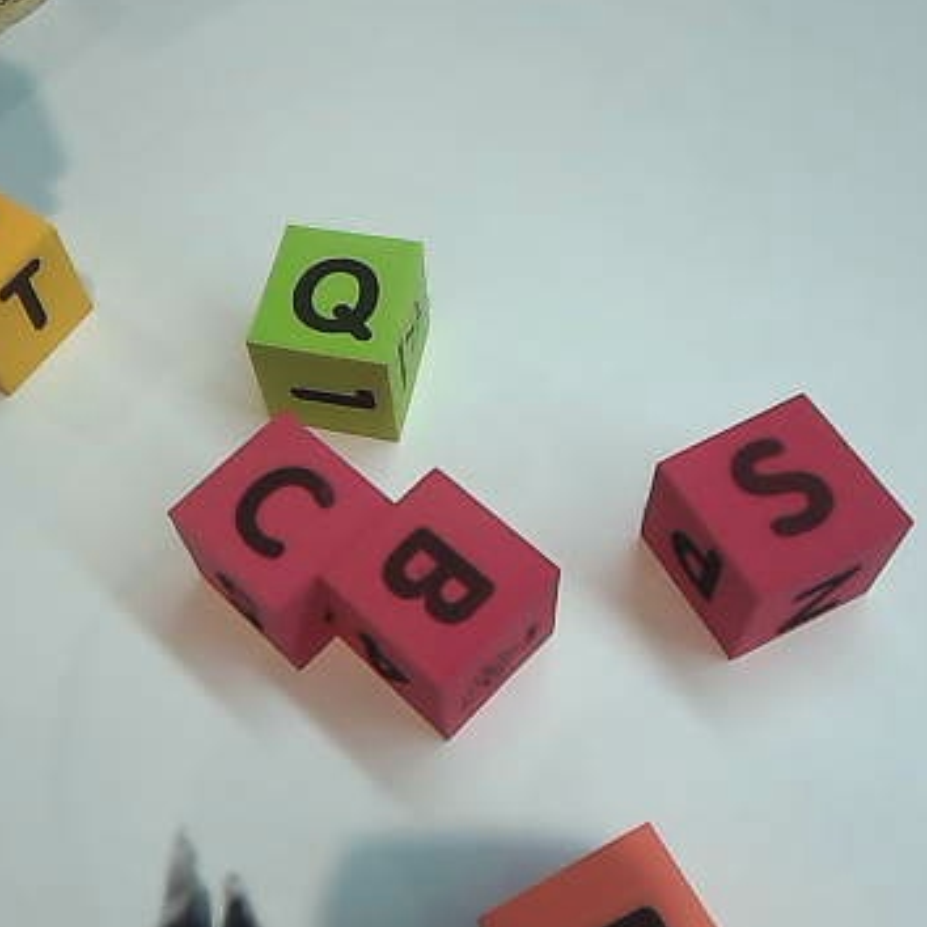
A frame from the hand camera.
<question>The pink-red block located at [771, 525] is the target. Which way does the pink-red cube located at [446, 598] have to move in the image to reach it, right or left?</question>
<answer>right</answer>
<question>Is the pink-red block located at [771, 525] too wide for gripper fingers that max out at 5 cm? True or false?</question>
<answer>true</answer>
